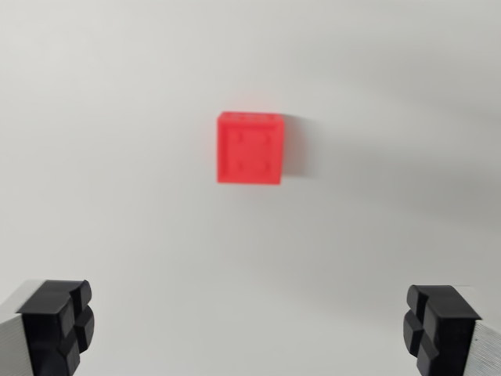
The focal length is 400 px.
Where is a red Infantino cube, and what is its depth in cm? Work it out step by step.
Pixel: (249, 137)
Edges: (217, 147), (281, 149)
Apparent size = √((281 - 217)² + (149 - 147)²) = 64 px
Actual size ≈ 5.2 cm
Depth = focal length × actual size / apparent size = 400 × 5.2 / 64 = 32.5 cm
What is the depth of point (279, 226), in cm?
39.4
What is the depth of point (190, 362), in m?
0.438
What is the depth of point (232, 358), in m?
0.437
